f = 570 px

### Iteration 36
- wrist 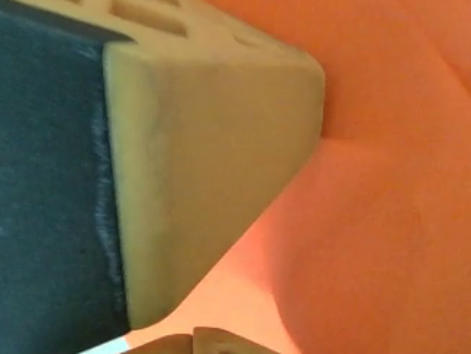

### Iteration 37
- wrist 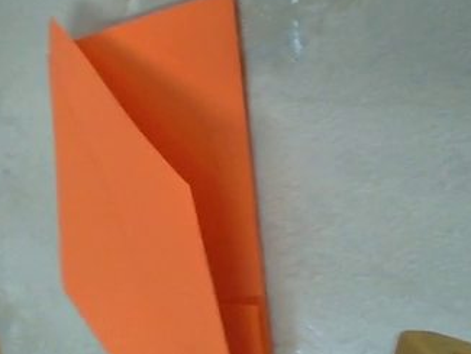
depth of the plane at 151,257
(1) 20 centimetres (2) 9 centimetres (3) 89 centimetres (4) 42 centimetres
(1) 20 centimetres

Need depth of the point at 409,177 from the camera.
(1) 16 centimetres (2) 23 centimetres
(1) 16 centimetres

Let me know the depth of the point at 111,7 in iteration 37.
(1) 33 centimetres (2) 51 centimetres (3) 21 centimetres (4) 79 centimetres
(3) 21 centimetres

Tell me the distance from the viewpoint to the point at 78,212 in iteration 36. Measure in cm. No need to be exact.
6 centimetres

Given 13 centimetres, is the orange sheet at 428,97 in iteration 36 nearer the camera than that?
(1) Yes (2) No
(1) Yes

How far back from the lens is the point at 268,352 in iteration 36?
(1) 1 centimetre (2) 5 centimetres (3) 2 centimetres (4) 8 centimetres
(4) 8 centimetres

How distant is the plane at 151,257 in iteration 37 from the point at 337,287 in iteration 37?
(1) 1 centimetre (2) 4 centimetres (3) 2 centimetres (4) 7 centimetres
(4) 7 centimetres

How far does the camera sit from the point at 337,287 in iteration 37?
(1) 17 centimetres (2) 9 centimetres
(1) 17 centimetres

